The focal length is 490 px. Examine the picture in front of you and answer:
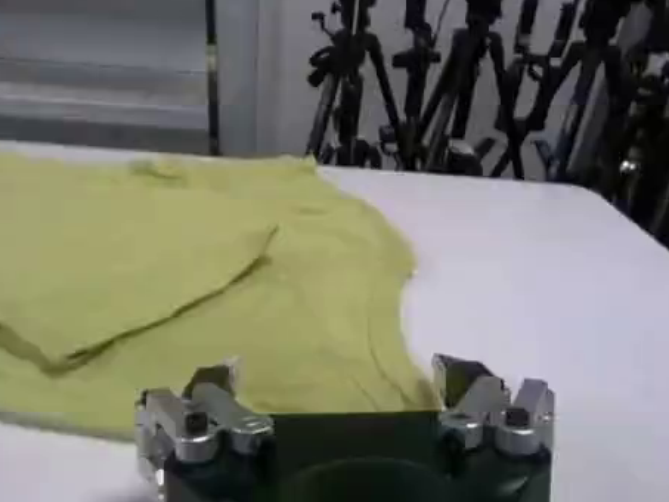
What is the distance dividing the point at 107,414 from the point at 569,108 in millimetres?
1116

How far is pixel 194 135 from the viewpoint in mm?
1294

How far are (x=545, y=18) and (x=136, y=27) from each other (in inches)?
39.98

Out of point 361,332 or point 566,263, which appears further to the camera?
point 566,263

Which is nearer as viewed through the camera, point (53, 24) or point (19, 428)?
point (19, 428)

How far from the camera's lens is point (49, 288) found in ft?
0.971

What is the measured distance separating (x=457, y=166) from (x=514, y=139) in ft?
0.530

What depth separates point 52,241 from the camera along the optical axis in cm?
35.0

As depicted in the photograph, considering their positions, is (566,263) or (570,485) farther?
(566,263)

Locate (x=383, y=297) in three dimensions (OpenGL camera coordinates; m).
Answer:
(0.031, -0.030, -0.317)

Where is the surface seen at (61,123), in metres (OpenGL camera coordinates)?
(-0.724, 0.338, -1.291)

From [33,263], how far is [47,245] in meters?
0.025

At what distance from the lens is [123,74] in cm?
118.2

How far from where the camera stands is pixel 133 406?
221 millimetres

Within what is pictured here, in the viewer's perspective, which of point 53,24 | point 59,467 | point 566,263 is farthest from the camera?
point 53,24

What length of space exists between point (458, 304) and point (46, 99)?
0.965 m

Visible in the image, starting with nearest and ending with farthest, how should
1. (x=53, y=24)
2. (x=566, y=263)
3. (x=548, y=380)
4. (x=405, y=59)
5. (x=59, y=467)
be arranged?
(x=59, y=467), (x=548, y=380), (x=566, y=263), (x=405, y=59), (x=53, y=24)

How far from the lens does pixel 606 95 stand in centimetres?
112.9

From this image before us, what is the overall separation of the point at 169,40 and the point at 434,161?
731 millimetres

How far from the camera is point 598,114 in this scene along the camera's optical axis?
1126 millimetres

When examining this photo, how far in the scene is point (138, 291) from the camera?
0.302 metres

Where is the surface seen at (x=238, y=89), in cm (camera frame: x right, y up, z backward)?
(-23.3, 39.0, -119.3)

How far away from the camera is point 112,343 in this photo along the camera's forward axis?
0.259 meters
